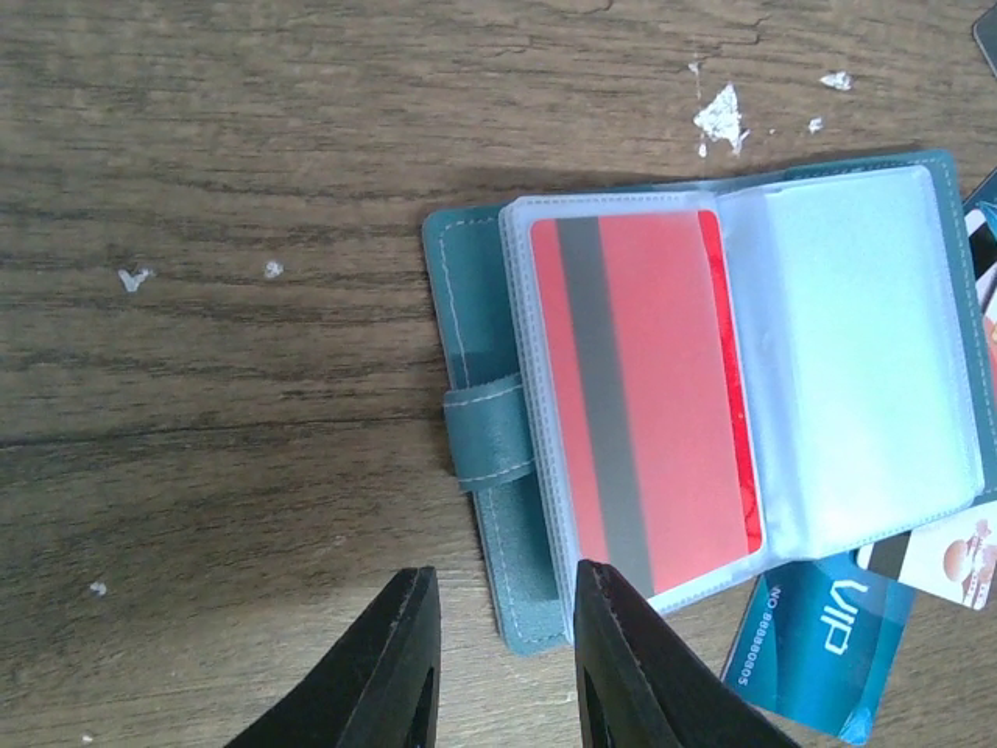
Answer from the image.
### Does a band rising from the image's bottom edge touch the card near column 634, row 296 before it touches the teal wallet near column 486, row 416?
no

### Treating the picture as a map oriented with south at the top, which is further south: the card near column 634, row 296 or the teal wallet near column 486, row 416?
the card

